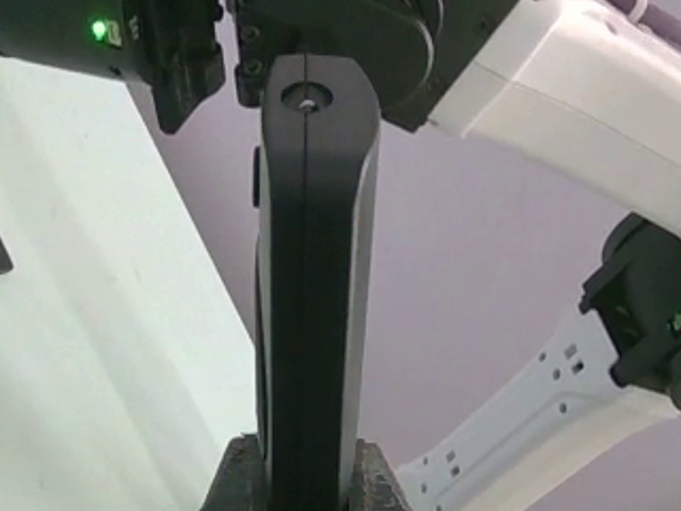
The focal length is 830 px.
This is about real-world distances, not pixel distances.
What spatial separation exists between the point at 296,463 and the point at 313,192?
0.037 meters

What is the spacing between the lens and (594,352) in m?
0.416

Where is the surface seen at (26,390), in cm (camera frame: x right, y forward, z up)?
(-17.4, 45.1, -7.5)

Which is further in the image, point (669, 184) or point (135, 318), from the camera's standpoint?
point (135, 318)

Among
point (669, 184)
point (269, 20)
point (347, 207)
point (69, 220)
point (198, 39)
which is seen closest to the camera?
point (347, 207)

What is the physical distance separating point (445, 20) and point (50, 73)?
0.486 metres

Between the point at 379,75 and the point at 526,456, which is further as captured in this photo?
the point at 526,456

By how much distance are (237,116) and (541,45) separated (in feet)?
2.001

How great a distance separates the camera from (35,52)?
0.248 m

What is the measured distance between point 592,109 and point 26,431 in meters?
0.326

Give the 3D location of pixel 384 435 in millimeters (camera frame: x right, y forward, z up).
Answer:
(46, 872, -191)

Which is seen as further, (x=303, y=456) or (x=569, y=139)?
(x=569, y=139)

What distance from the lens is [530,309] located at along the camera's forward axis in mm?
819

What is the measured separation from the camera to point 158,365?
0.609 m

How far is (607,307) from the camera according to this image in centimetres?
41.7

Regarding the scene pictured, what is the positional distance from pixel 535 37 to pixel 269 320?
7.57 inches

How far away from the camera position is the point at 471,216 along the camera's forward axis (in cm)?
81.6

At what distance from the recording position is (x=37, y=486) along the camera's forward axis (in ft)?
1.385

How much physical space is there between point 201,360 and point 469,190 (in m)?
0.310

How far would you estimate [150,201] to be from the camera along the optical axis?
0.726m

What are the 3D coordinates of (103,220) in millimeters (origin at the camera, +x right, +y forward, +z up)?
(-178, 626, 26)

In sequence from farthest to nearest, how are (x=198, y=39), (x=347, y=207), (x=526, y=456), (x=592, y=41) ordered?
(x=526, y=456), (x=592, y=41), (x=198, y=39), (x=347, y=207)

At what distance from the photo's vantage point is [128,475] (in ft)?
1.655
